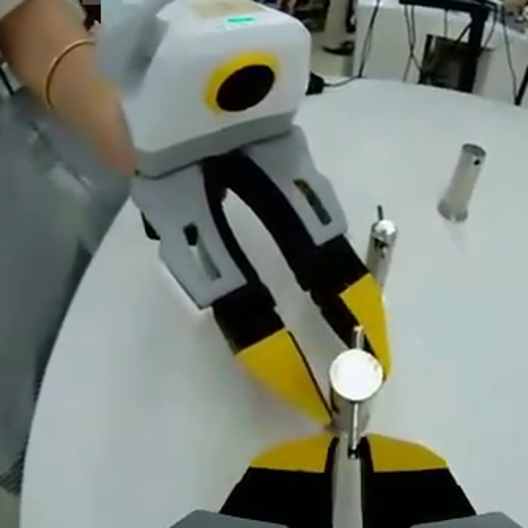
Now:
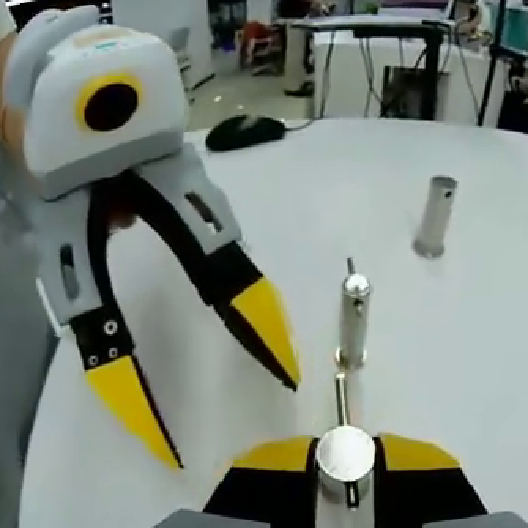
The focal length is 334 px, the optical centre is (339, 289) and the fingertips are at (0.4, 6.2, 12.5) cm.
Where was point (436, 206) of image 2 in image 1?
[464, 172]
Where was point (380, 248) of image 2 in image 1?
[408, 203]
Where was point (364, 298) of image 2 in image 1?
[390, 242]
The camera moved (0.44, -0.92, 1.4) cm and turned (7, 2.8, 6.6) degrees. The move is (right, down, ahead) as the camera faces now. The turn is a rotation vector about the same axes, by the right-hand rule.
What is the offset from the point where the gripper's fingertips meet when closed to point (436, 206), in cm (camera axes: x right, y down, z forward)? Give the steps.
Match in image 1: (464, 172)
Lens distortion: too large to triangulate
Depth ≈ 22.5 cm
Right of the camera ≈ 6.9 cm
Down from the camera ≈ -5.8 cm
From the fingertips = (right, down, depth) − fingertips = (6.9, -5.8, 22.5) − (0.4, 6.2, 12.5) = (6.5, -12.0, 10.0) cm
Between the fingers? no
